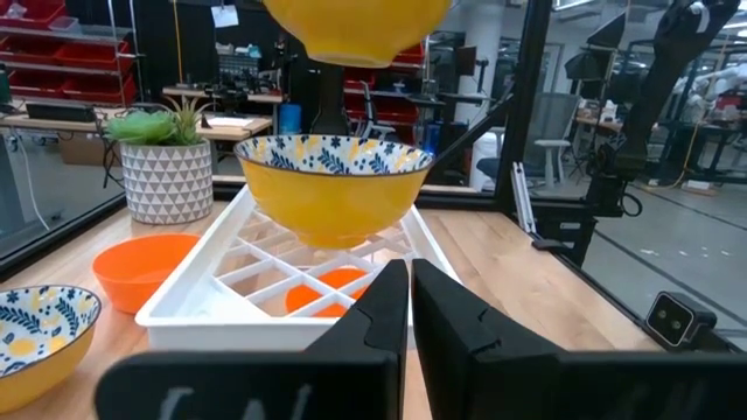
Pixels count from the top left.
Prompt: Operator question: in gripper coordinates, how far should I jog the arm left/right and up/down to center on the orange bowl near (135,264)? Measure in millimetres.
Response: It's 288 mm left and 146 mm down in the gripper's frame.

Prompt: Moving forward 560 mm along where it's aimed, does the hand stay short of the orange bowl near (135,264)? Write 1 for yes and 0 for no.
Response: 0

